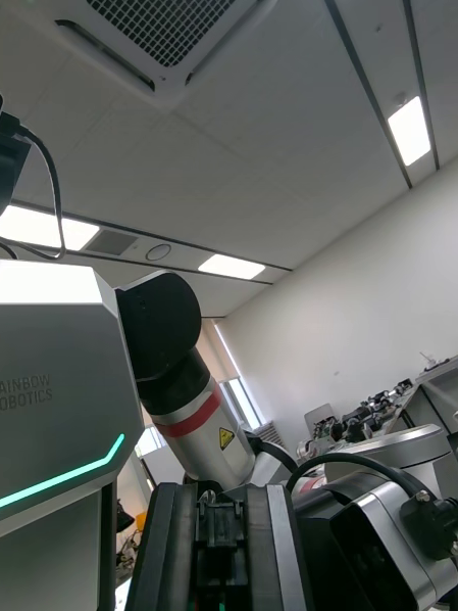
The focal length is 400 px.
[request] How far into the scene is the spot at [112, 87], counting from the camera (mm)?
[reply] approx. 1895 millimeters
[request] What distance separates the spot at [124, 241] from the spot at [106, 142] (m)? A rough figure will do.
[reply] approx. 1.07 meters
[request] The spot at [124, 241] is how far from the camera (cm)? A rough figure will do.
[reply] approx. 318 centimeters
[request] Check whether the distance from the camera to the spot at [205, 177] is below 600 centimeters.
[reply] yes
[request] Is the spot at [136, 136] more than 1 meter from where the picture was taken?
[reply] yes
